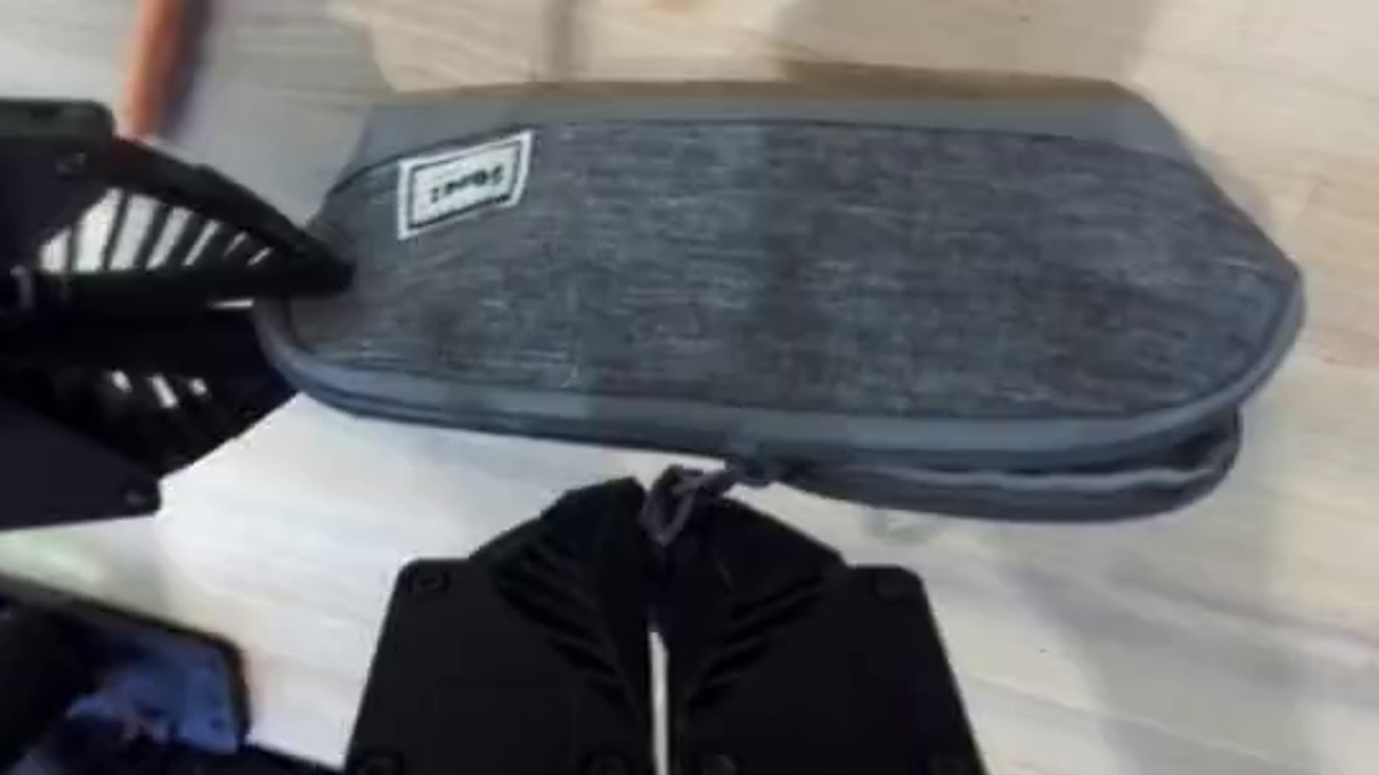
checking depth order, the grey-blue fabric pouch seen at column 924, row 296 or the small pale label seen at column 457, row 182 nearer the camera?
grey-blue fabric pouch
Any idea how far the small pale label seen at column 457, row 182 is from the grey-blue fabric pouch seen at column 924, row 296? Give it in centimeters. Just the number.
11.2
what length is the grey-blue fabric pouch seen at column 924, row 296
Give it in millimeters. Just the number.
202
